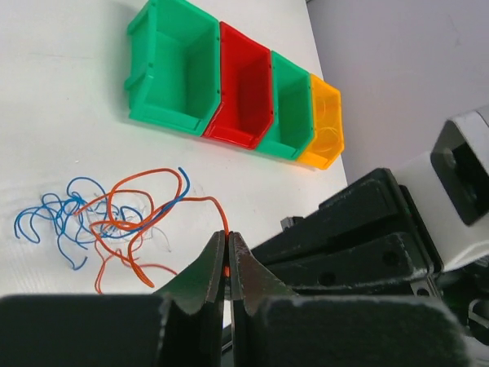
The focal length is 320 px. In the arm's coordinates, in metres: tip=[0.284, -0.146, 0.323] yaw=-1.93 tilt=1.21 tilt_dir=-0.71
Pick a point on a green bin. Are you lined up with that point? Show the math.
Green bin: at (173, 86)
Where the gripper would land if it went straight down: (50, 251)
Gap right in the picture ≈ 0.150 m
Gap up in the picture ≈ 0.269 m
Picture right, in the arm's axes = (cos(yaw), sin(yaw)) = (cos(-1.93), sin(-1.93)) = (-0.352, -0.936)
Picture up, in the arm's axes = (-sin(yaw), cos(yaw)) = (0.936, -0.352)
Move = gap right * picture right + gap up * picture up = 0.150 * (-0.352, -0.936) + 0.269 * (0.936, -0.352) = (0.199, -0.235) m
New position = tip + move = (0.284, -0.146) + (0.199, -0.235) = (0.483, -0.381) m
Distance to move = sqrt(0.199^2 + (-0.235)^2) = 0.308 m
Lined up (within 0.02 m)? 0.308 >= 0.02, so no
